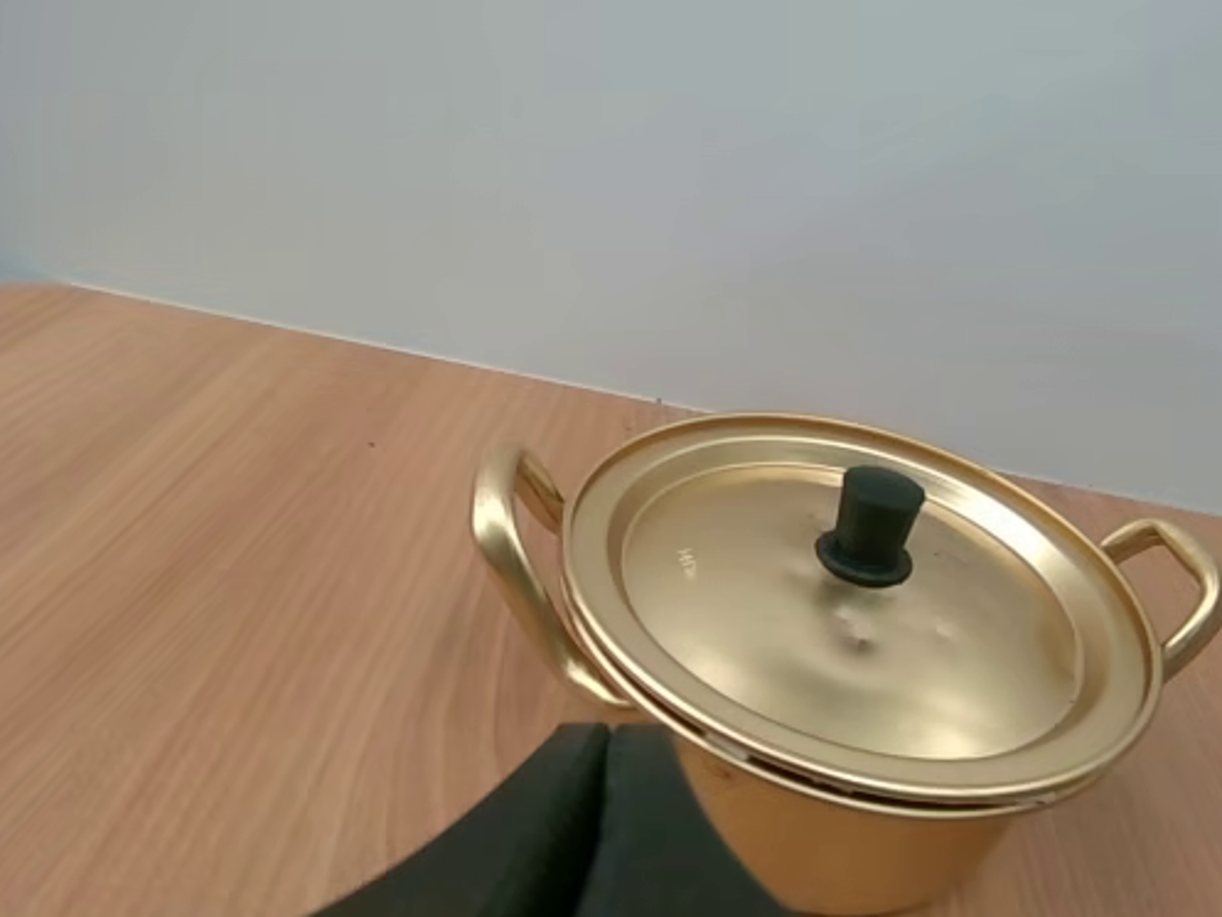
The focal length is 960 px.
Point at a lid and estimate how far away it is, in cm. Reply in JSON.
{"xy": [839, 598], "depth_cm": 25.3}
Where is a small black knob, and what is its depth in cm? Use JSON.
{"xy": [861, 551], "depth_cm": 25.8}
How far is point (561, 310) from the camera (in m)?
0.464
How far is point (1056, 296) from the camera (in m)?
0.449
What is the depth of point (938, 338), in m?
0.462
